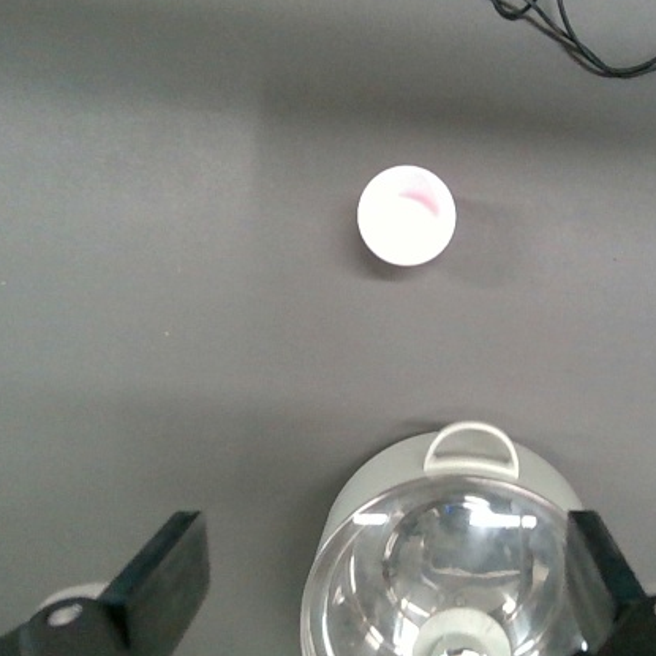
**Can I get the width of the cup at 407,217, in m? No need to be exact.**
My estimate is 0.08 m.

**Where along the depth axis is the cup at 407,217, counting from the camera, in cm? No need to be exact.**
I'd say 54 cm.

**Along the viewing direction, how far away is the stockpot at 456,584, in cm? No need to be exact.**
Roughly 56 cm.

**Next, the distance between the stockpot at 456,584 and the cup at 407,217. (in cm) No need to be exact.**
Around 34 cm.

